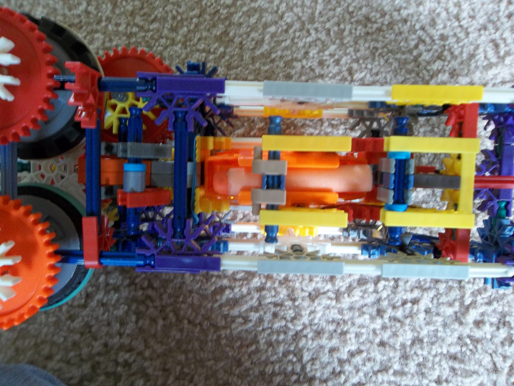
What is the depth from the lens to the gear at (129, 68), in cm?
20.2
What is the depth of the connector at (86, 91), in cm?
16.5
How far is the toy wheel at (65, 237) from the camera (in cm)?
19.4
